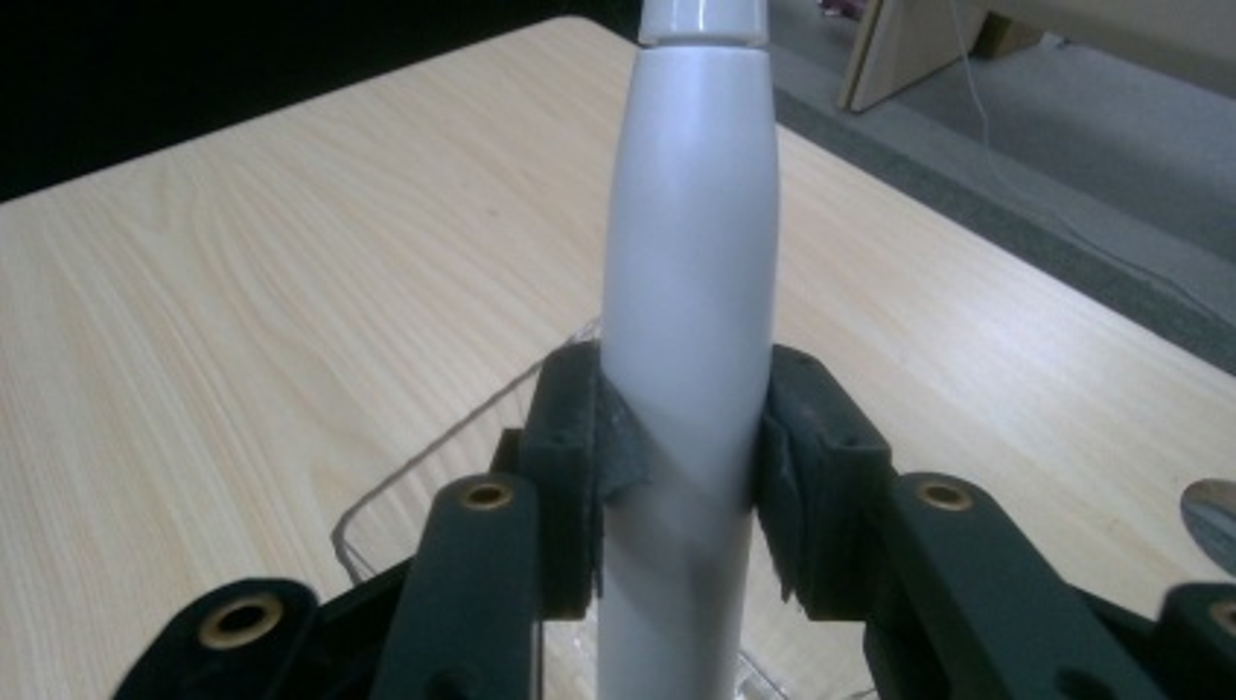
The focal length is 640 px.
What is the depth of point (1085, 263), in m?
1.288
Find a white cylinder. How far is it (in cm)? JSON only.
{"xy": [692, 199], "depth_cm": 7.9}
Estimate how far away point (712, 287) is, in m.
0.081
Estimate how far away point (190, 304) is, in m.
0.319
